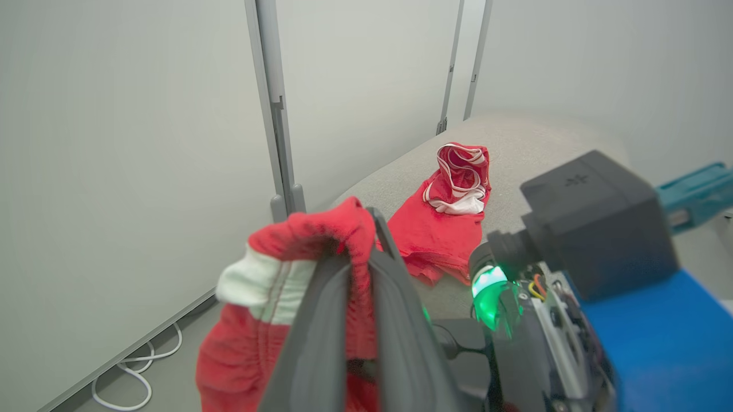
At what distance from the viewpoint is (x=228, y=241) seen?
70.4 cm

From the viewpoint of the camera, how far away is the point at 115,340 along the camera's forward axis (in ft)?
1.785

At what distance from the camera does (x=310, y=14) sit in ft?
2.223

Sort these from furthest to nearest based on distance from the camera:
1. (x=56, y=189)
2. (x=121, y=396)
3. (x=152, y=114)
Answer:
(x=121, y=396)
(x=152, y=114)
(x=56, y=189)

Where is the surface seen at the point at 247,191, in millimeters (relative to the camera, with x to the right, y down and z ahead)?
(-300, -16, 703)

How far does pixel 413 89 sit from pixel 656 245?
1.247 meters

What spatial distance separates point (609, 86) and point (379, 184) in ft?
3.550

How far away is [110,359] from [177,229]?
297 millimetres

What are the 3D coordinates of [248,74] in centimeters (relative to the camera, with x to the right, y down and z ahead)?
(-25.8, -27.3, 60.9)

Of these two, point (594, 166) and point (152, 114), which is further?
point (152, 114)

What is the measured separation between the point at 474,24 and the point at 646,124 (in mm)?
813

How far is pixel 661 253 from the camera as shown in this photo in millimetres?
65

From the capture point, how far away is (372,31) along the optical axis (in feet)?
2.879

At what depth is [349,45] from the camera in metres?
0.818

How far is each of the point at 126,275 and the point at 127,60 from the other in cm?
39.4

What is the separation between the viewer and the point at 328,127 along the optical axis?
2.864 feet

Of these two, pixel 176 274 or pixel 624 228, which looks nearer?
pixel 624 228

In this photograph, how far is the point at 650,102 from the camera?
0.984 meters

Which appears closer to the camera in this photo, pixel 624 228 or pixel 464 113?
pixel 624 228

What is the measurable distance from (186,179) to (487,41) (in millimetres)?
1358

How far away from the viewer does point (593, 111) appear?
111.1 cm

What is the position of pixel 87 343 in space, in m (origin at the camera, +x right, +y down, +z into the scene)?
(-0.532, 0.277, 0.500)

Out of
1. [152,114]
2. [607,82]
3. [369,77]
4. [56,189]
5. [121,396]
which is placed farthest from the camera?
[607,82]
